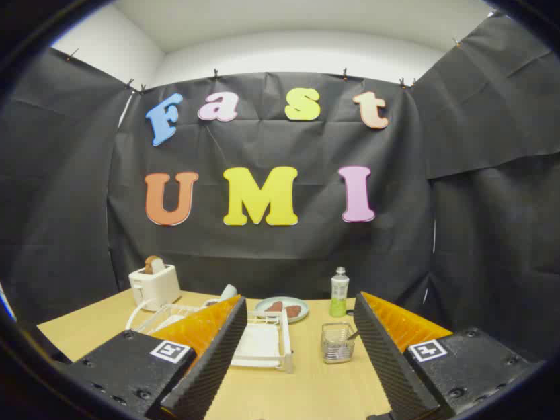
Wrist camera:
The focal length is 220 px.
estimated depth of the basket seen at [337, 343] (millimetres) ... 380
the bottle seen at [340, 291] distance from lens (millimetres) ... 646
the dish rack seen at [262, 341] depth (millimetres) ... 497
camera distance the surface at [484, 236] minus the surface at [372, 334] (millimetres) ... 431
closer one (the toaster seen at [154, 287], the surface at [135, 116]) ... toaster seen at [154, 287]
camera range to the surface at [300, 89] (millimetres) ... 1042
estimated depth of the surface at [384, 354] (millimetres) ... 71
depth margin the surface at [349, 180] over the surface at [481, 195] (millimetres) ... 413
